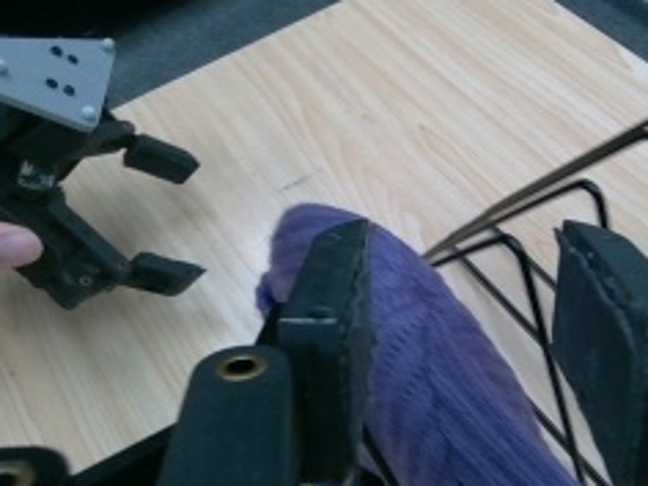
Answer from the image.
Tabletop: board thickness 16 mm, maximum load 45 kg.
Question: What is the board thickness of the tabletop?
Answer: 16 mm

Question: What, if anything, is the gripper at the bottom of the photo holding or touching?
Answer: One of its fingers appears to be touching the purple knitted fabric.

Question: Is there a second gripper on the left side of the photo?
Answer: Yes, there is another black gripper on the left.

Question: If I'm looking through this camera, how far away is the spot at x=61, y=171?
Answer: about 0.329 metres

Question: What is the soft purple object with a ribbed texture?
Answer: A piece of knitted fabric

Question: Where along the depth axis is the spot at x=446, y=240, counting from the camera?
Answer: about 0.371 metres

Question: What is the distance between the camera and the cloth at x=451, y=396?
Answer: about 0.136 metres

